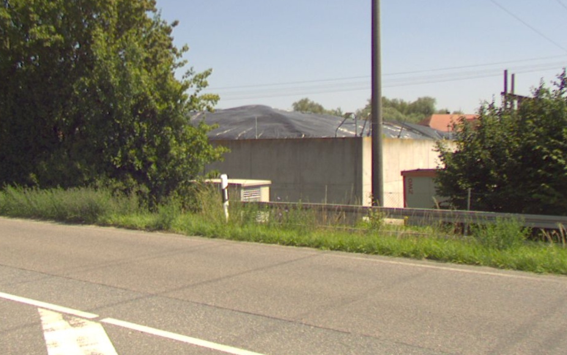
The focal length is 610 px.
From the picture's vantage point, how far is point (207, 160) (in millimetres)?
14038

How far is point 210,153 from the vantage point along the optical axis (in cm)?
1387

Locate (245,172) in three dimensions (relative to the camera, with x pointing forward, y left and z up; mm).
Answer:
(29006, 1850, 225)

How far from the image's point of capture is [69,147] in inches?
590

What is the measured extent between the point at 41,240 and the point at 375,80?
1254cm

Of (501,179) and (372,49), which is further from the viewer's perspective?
(372,49)

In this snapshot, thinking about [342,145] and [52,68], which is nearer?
[52,68]

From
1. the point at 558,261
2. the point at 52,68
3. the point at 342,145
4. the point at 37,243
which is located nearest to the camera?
the point at 558,261

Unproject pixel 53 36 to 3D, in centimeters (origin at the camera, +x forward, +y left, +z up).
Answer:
(1431, 568, 340)

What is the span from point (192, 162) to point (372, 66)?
7.72 m

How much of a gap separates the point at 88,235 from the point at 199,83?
16.5 ft

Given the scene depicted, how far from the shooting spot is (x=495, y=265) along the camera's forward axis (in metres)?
8.48

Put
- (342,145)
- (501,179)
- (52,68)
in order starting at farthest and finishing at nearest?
(342,145), (501,179), (52,68)

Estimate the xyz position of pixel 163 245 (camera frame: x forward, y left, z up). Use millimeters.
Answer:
(10049, 2010, -1099)

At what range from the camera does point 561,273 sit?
8.12 m

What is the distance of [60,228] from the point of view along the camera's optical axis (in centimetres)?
1173

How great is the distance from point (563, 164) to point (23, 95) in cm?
1373

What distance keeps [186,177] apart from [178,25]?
18.3 ft

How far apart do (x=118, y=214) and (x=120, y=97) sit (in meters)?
3.50

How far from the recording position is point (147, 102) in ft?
47.0

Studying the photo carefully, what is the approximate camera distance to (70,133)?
15265mm

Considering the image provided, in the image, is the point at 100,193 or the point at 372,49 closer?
the point at 100,193

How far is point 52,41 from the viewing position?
14.1 metres
